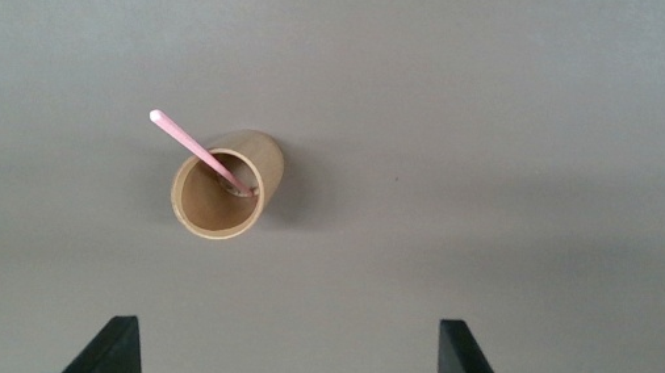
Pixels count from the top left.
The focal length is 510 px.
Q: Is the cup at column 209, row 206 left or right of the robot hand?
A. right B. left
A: B.
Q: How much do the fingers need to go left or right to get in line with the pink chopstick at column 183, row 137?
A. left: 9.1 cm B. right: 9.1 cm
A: A.
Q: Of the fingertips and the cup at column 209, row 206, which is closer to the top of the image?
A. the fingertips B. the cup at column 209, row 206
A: B.
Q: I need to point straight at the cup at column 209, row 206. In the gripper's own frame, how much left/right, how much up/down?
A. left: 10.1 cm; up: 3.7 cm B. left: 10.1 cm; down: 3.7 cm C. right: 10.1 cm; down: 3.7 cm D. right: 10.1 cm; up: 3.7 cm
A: B.
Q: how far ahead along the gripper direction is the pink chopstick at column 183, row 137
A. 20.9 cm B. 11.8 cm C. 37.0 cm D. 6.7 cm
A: A.
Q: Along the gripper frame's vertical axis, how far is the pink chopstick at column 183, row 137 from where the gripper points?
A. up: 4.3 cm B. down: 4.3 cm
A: A.
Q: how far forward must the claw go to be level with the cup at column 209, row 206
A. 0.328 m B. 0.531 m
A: A.
